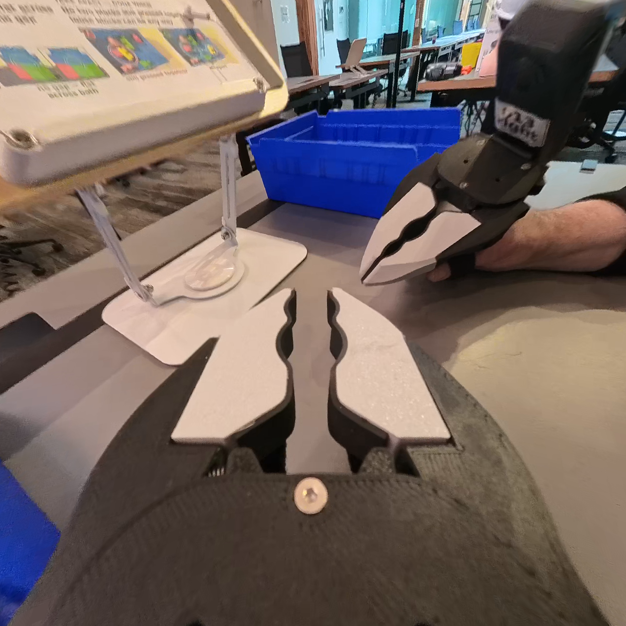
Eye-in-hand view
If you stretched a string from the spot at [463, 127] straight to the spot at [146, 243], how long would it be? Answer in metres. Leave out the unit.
3.251

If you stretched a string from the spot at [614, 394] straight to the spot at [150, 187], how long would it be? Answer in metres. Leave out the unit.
3.902

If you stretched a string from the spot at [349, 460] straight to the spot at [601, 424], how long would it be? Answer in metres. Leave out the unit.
0.170

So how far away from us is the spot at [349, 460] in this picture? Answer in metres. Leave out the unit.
0.177

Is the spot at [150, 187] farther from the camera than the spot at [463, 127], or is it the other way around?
spot at [150, 187]

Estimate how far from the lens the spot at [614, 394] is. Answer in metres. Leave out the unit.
0.187

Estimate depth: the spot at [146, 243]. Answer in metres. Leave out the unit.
0.431

